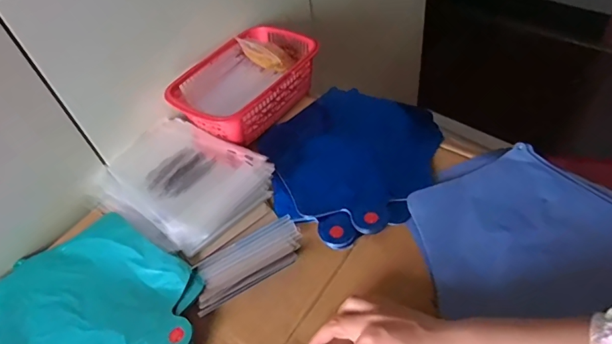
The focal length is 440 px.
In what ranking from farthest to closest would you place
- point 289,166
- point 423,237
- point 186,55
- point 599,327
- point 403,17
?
point 403,17 → point 186,55 → point 289,166 → point 423,237 → point 599,327

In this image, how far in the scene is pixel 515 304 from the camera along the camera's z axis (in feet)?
1.473

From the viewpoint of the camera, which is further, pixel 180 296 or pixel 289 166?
pixel 289 166

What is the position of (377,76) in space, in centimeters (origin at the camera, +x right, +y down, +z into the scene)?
(26.3, -35.2, 163.8)

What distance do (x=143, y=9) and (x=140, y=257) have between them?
0.402 metres

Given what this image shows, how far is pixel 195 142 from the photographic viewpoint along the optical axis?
0.635 meters

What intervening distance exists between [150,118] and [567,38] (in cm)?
218.9

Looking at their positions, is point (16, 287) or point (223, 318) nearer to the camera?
point (223, 318)

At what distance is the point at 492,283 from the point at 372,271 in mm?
124

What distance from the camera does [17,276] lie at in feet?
1.815

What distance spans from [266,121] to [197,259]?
0.728ft

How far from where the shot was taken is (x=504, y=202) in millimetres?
510

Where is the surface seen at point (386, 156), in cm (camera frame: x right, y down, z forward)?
(10.6, -2.1, 58.6)

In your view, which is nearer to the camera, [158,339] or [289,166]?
[158,339]

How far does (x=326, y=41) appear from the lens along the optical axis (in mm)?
1622

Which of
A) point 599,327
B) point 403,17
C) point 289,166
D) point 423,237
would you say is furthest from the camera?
point 403,17

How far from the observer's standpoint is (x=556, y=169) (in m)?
0.539

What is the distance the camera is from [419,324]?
1.266ft

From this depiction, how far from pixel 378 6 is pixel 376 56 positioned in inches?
6.99

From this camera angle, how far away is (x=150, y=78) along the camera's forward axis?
28.60 inches

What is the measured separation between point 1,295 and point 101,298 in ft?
0.462

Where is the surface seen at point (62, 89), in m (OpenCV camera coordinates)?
(-0.358, -0.122, 0.653)

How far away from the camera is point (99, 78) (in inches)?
26.91
